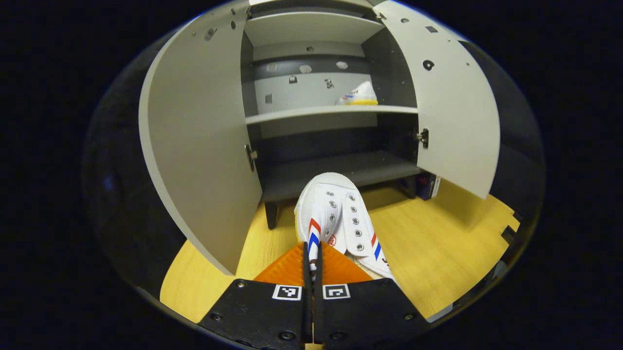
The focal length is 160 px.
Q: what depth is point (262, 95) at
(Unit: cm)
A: It's about 52 cm away.
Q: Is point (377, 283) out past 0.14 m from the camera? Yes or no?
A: No.
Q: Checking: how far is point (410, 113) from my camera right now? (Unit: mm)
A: Approximately 390 mm.
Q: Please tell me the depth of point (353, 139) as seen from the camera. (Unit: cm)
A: Close to 62 cm.
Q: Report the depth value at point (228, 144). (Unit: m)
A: Roughly 0.21 m from the viewpoint.
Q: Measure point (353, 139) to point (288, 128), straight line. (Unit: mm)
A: Looks like 270 mm.
